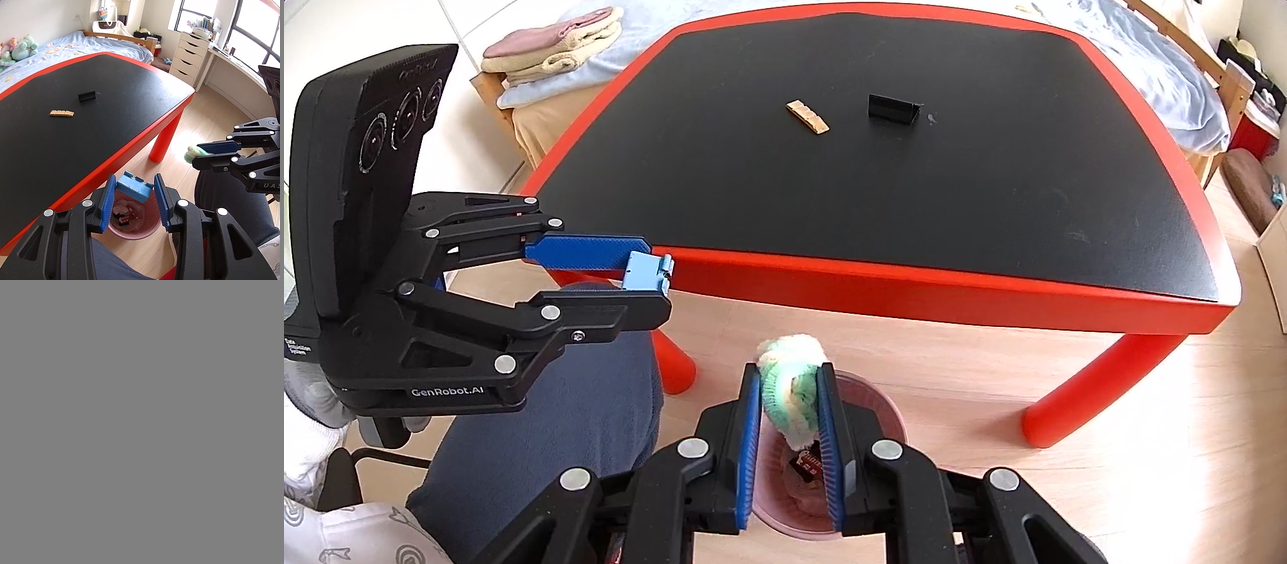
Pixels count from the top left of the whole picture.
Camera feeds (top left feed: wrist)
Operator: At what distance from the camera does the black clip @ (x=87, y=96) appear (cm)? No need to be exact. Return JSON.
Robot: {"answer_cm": 28}
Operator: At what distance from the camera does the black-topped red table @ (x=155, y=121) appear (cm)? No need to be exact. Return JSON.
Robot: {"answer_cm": 27}
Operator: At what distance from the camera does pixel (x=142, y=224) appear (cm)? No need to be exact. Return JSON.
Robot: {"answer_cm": 50}
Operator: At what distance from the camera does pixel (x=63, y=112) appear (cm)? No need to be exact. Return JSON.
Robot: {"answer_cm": 24}
